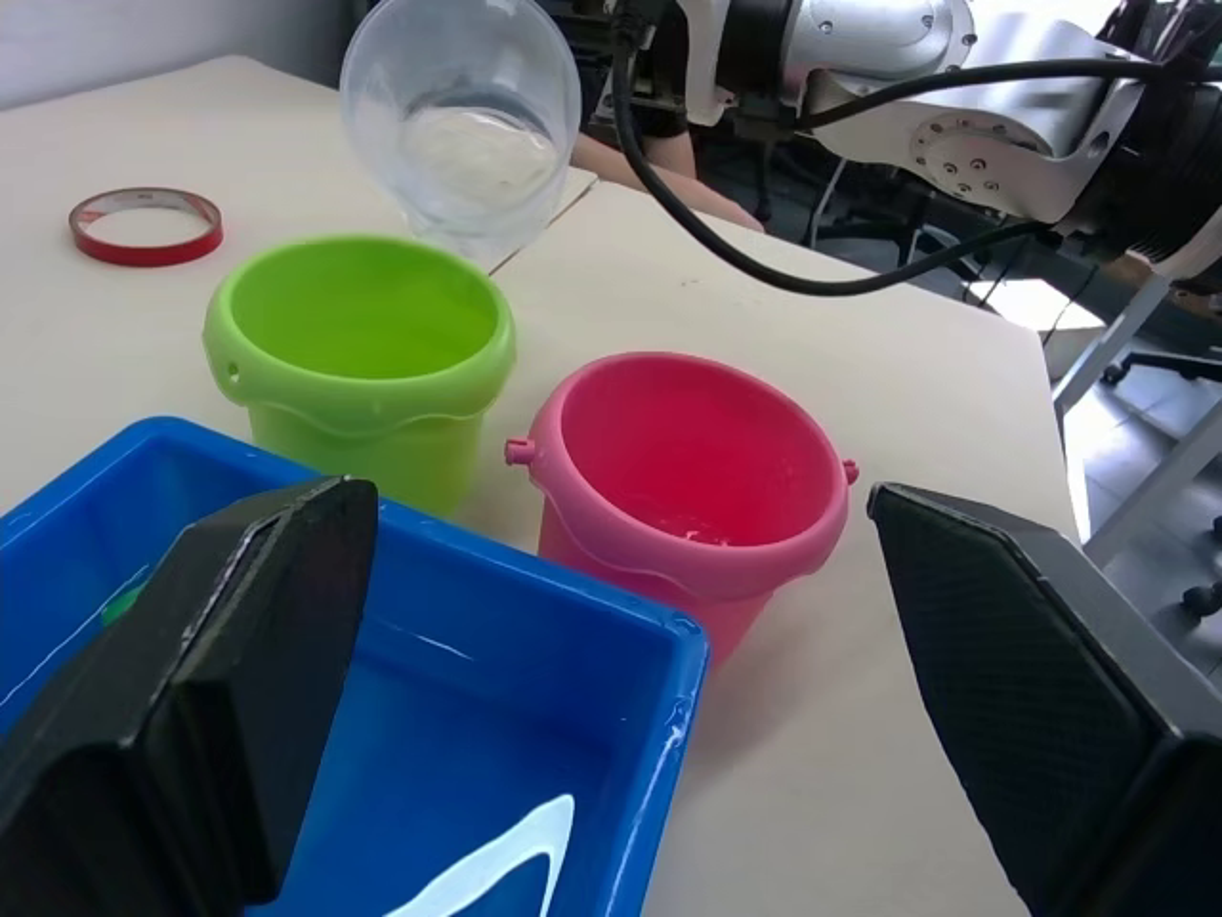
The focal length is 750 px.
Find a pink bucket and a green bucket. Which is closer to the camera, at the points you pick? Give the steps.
Pink bucket: at (694, 520), depth ≈ 34.0 cm
Green bucket: at (340, 402), depth ≈ 27.2 cm
Comparison: 27.2 < 34.0
Closer to the camera: green bucket
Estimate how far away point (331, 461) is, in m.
0.292
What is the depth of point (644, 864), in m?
0.176
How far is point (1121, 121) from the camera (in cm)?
26.5
